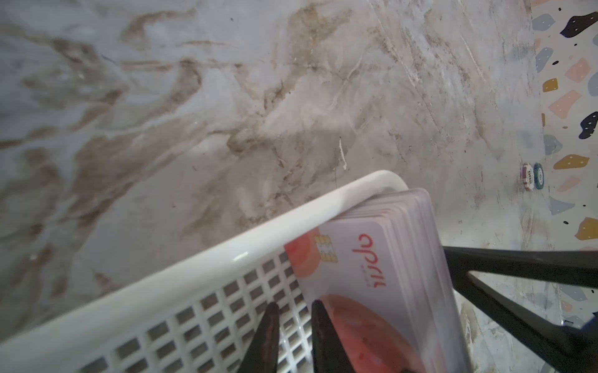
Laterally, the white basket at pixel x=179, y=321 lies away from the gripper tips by 46 millimetres to the left.
